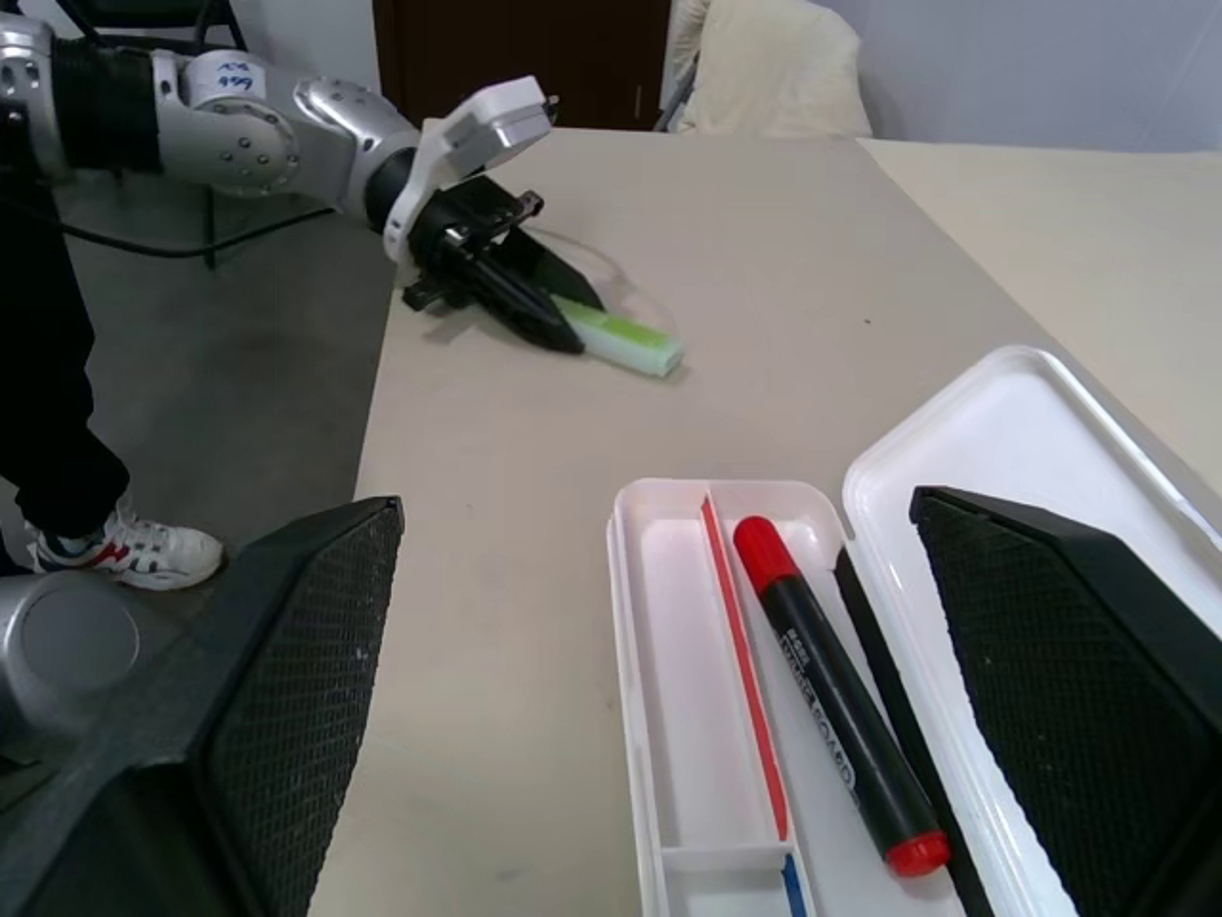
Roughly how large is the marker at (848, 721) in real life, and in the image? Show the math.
Physical size: about 12.8 cm
Endpoints: (744, 520), (927, 872)
Apparent size = sqrt((927 - 744)^2 + (872 - 520)^2) = 397 px
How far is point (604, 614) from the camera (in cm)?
27.0
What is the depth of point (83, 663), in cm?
39.9
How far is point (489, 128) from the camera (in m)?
0.340
